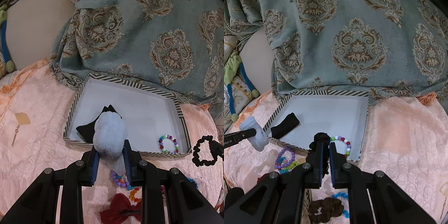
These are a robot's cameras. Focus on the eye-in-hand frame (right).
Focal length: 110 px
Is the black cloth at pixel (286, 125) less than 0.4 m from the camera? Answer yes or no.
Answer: yes
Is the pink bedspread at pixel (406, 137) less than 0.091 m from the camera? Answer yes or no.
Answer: no
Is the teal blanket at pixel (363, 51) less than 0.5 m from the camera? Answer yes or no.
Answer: yes
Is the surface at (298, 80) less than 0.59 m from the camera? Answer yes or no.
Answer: yes
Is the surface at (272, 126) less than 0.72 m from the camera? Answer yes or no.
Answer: yes
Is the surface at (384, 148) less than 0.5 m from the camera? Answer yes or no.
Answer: yes
